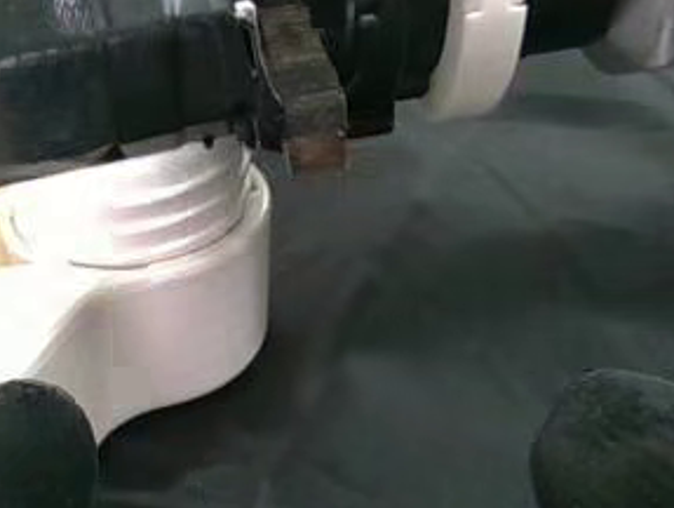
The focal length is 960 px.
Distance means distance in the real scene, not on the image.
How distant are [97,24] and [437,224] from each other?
0.153m

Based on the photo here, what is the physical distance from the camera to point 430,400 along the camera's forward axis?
0.207 m

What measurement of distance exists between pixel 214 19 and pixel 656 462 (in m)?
0.079

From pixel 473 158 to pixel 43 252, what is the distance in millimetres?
152

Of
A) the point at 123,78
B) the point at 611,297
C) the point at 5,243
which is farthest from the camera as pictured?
the point at 611,297

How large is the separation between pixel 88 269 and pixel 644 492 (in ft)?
0.372

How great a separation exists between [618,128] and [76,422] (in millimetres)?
240

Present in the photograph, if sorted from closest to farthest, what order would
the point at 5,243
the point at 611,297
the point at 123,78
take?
1. the point at 123,78
2. the point at 5,243
3. the point at 611,297

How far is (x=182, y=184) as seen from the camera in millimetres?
162

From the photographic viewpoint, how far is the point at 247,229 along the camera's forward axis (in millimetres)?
180

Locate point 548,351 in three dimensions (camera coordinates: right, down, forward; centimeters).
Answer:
(4.7, 2.2, 22.0)

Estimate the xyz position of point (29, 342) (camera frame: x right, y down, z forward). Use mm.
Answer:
(-51, 14, 153)

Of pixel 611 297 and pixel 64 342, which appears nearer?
pixel 64 342

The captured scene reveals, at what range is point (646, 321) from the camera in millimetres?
228

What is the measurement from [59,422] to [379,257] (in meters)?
0.165

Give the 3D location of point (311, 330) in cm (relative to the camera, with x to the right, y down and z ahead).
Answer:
(-0.6, 1.8, 22.5)

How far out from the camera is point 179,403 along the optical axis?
0.205m

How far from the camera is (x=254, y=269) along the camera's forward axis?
0.606ft

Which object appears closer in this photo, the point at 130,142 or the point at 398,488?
the point at 130,142

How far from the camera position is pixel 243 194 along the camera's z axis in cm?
18.0

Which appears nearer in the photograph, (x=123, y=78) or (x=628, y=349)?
(x=123, y=78)

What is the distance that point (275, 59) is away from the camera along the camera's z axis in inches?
5.05

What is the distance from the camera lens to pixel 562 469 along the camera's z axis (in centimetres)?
9.7
